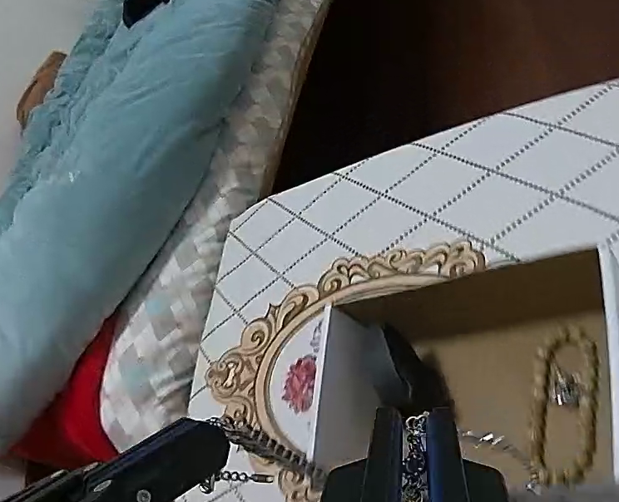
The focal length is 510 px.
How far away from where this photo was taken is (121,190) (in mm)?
598

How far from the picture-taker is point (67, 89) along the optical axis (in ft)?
5.38

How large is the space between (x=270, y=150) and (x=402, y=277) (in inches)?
15.80

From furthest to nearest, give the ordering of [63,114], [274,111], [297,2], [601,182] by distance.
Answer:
[63,114] > [297,2] > [274,111] > [601,182]

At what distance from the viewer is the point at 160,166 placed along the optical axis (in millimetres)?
620

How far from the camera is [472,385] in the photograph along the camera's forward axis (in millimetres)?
311

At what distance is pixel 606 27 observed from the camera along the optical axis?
94.6cm

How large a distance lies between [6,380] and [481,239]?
1.868ft

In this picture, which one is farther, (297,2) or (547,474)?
(297,2)

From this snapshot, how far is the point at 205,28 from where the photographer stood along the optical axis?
721mm

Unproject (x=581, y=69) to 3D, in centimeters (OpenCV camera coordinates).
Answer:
(56.4, -40.7, 94.2)

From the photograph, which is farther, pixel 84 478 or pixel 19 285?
pixel 19 285

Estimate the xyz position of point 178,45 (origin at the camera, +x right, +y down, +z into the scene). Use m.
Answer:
(-0.204, -0.303, 0.705)

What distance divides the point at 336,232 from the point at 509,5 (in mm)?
1089

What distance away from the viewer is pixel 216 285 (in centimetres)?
56.9

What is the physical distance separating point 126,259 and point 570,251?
20.06 inches

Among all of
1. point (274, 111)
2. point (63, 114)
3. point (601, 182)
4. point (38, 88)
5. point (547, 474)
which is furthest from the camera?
point (38, 88)

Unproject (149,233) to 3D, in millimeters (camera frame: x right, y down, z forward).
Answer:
(-201, -23, 619)

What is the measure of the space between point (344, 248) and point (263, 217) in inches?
5.65

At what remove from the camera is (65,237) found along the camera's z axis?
583 mm

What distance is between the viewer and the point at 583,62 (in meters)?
0.94

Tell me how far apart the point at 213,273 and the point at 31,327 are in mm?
242

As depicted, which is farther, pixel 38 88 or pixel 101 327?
pixel 38 88
